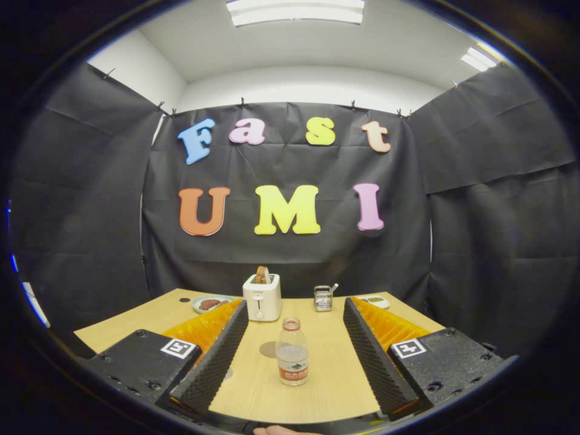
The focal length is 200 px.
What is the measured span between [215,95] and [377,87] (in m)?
1.43

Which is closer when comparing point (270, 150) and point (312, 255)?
point (312, 255)

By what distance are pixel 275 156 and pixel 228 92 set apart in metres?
0.94

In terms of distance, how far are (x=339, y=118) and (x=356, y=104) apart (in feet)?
0.93

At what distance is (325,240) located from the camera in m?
1.00

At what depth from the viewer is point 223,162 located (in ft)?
3.58

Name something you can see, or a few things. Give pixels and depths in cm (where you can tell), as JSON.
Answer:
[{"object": "small clear plastic bottle", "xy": [292, 353]}, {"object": "wooden table", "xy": [327, 386]}, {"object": "white toaster", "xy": [261, 297], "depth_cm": 59.9}, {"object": "small metal container", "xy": [322, 298], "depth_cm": 71.0}, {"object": "round brownish coaster", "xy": [268, 349], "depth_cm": 42.5}, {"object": "plate", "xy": [196, 304], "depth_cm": 68.0}]

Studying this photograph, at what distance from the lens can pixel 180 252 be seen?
98.7cm

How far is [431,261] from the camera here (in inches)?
38.62

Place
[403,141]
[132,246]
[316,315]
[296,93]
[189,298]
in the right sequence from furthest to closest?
[296,93], [403,141], [132,246], [189,298], [316,315]

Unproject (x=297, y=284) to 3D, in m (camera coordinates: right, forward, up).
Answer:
(0.037, 0.964, -0.397)

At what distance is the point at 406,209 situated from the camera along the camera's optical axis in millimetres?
1050

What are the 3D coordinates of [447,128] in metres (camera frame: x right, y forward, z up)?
(0.945, 0.789, 0.641)

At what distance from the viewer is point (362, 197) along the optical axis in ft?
3.44

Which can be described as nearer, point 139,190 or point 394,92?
point 139,190

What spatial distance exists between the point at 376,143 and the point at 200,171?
3.700 feet

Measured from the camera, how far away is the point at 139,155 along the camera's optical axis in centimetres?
97.3

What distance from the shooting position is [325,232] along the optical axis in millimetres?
1014
